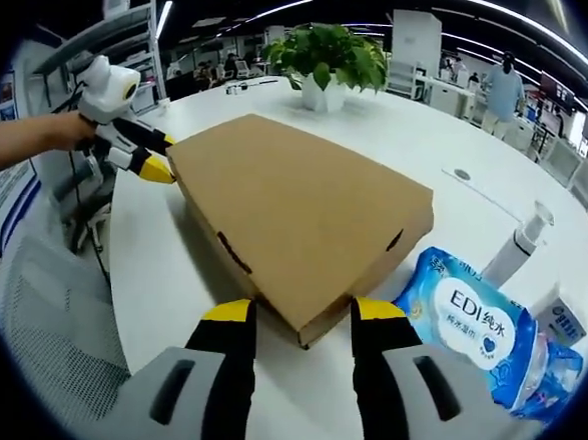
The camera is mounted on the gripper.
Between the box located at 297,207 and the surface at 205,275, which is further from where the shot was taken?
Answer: The surface at 205,275.
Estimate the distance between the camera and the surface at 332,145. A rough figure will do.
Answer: About 20 cm.
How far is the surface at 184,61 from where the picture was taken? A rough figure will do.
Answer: About 412 cm.
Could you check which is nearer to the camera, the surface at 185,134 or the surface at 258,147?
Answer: The surface at 258,147.
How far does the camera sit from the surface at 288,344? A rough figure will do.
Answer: About 16 cm.
